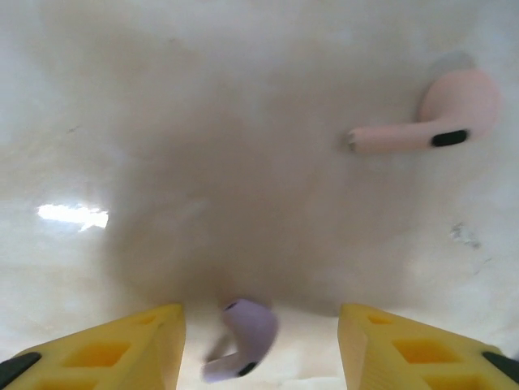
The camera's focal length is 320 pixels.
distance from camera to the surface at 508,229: 9 centimetres
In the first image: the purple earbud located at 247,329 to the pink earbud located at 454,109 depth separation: 2 centimetres
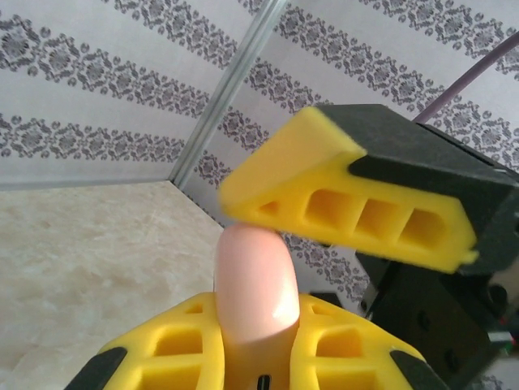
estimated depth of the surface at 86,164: 61 centimetres
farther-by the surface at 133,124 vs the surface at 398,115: 55 centimetres
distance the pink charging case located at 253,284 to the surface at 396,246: 4 centimetres
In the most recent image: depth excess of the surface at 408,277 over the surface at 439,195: 6 centimetres
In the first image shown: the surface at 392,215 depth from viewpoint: 9 centimetres
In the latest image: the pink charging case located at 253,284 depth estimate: 7 centimetres
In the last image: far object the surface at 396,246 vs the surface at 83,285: the surface at 83,285
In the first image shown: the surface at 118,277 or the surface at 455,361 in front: the surface at 455,361
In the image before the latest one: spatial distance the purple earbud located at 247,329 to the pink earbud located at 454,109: 8 centimetres
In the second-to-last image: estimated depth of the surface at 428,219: 9 centimetres
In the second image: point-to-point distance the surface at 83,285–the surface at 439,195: 44 centimetres
